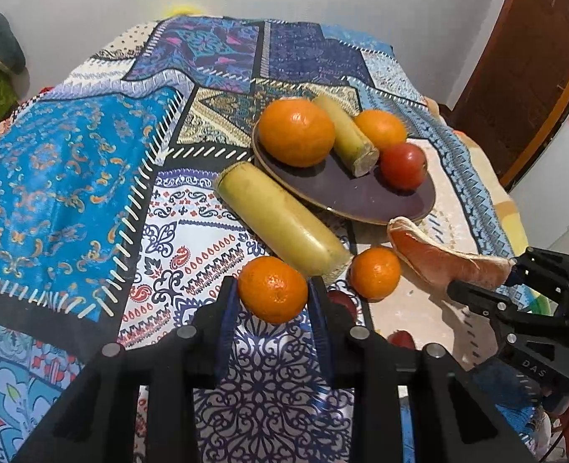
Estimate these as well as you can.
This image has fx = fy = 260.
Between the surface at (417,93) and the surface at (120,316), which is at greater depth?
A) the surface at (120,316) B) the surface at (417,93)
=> B)
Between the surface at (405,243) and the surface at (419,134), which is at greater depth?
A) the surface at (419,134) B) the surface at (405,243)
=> A)
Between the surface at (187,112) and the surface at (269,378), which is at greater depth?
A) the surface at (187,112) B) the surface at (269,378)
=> A)
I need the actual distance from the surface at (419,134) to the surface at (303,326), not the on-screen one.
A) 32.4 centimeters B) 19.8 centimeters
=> A)
